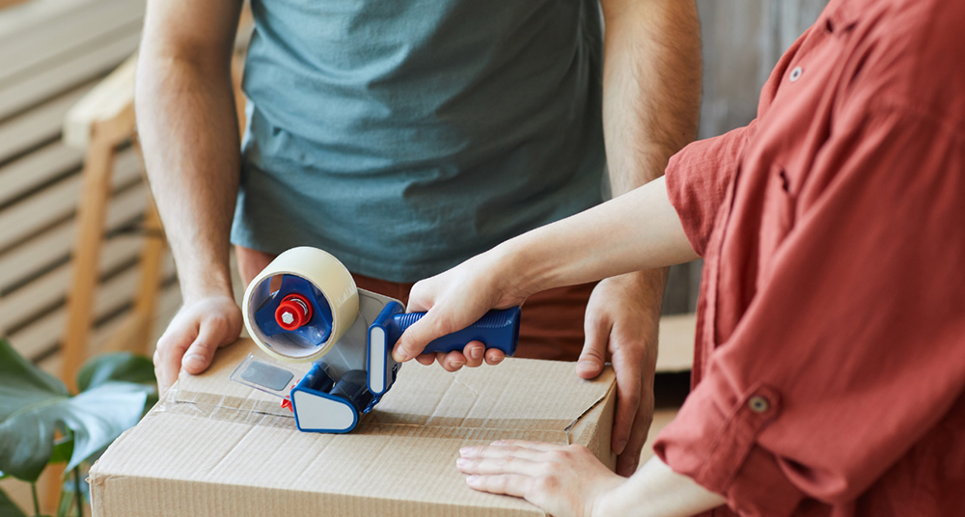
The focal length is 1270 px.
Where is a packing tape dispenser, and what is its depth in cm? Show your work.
Location: (338, 338)
Edges: (249, 334), (515, 347)
Apparent size = √((515 − 249)² + (347 − 334)²) = 266 px
Actual size ≈ 23.5 cm
Distance from the camera = focal length × actual size / apparent size = 1270 × 23.5 / 266 = 112.2 cm
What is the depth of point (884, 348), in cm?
86.1
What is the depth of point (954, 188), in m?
0.83
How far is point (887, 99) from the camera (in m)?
0.84
